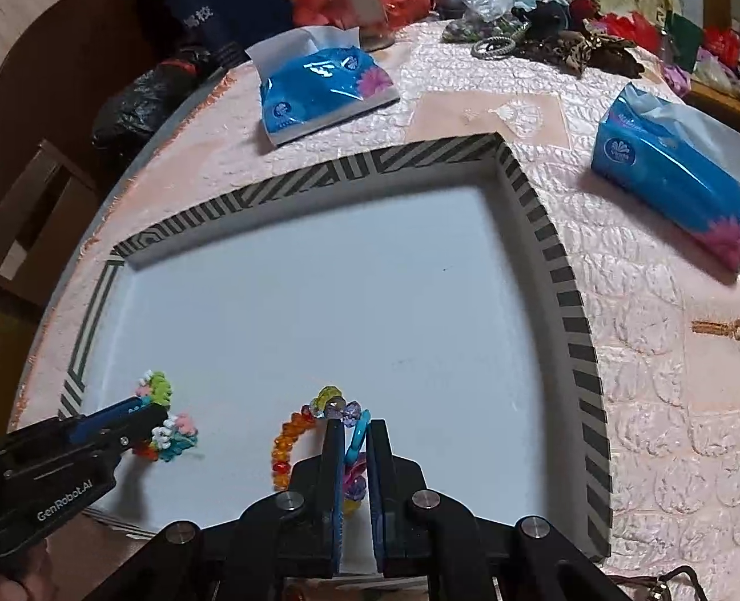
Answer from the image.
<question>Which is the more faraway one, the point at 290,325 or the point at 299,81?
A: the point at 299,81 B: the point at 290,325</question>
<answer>A</answer>
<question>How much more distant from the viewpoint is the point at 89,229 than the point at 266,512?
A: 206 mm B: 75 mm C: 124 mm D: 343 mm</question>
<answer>D</answer>
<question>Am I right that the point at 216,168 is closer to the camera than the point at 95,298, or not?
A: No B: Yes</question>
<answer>A</answer>
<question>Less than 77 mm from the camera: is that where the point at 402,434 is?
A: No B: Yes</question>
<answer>A</answer>
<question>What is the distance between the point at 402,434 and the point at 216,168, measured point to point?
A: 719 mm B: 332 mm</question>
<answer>B</answer>
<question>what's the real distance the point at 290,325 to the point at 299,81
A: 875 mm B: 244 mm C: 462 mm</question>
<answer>B</answer>
